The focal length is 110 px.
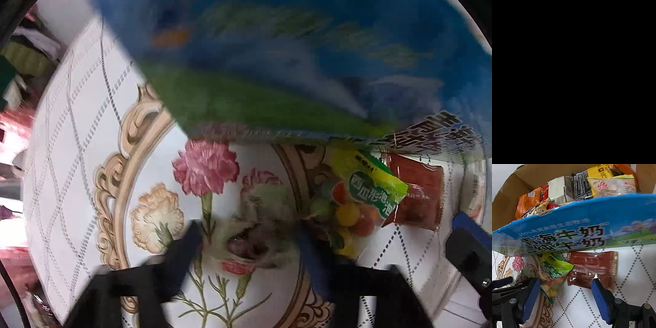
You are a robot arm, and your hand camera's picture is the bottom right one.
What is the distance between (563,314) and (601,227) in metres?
0.167

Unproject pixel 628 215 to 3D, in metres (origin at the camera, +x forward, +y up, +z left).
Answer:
(0.086, 0.029, -0.051)

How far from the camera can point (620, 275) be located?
152 millimetres

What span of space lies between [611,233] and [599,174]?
15.1 cm

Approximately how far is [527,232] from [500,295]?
0.088 m

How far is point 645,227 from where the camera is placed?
0.334 ft

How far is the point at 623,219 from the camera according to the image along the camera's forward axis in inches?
3.62

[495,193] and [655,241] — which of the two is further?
[495,193]

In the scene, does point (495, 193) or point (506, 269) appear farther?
point (495, 193)

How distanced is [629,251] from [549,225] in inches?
5.29

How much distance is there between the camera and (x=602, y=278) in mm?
157

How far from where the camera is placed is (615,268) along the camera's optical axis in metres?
0.156

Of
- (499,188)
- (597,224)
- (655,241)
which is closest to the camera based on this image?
(597,224)

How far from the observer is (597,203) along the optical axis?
0.074m

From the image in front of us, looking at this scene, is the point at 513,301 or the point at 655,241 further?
the point at 655,241

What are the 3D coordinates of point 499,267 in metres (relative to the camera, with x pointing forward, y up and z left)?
(0.265, -0.064, 0.233)

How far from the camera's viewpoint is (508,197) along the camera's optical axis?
0.230 m

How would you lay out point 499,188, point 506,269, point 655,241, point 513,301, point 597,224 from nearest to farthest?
point 513,301 < point 597,224 < point 655,241 < point 506,269 < point 499,188

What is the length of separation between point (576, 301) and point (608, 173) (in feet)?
0.839

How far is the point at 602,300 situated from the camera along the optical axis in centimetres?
7.5

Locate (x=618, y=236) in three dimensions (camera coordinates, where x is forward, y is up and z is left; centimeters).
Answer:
(12.9, 1.3, -5.9)

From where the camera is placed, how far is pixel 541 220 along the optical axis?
0.093 meters

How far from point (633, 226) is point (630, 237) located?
0.098 ft
